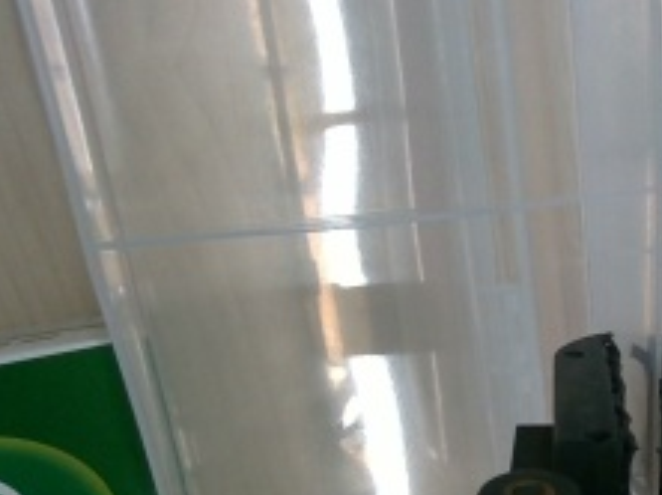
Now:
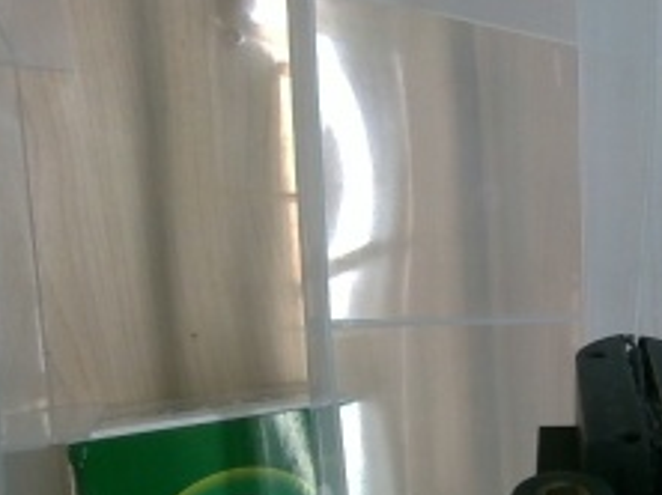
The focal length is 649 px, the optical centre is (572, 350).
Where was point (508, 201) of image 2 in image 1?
[401, 67]
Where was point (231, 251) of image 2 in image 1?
[16, 150]
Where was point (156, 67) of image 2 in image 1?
out of view
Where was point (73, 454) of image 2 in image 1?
out of view
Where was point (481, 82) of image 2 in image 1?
out of view
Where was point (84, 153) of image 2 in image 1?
out of view
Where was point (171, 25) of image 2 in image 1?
out of view
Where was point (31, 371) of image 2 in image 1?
out of view
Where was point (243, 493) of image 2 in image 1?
out of view
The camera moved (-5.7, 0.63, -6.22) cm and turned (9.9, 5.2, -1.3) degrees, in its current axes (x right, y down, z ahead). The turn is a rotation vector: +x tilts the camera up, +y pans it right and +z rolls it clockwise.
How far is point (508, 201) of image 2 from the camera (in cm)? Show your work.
Match in image 1: (401, 67)
Lens distortion: small
Corrected for the turn = (401, 67) rotated by (-9.9, -5.2, 1.3) degrees = (353, 182)
Shift in x = 353 - 508 = -155 px
Pixels from centre = 353 - 572 = -219 px
Depth = (focal length * move right - pixels from centre * move ahead) / shift = (649 * (-5.7) - (-219) * (-6.22)) / (-155) = (-3699.3 - 1362.18) / (-155) = -5061.48 / (-155) = 32.7 cm
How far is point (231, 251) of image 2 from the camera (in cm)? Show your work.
Match in image 1: (16, 150)
Lens distortion: small
Corrected for the turn = (16, 150) rotated by (-9.9, -5.2, 1.3) degrees = (-65, 242)
Shift in x = -65 - 231 = -296 px
Pixels from centre = -65 - 572 = -637 px
Depth = (focal length * move right - pixels from centre * move ahead) / shift = (649 * (-5.7) - (-637) * (-6.22)) / (-296) = (-3699.3 - 3962.14) / (-296) = -7661.44 / (-296) = 25.9 cm
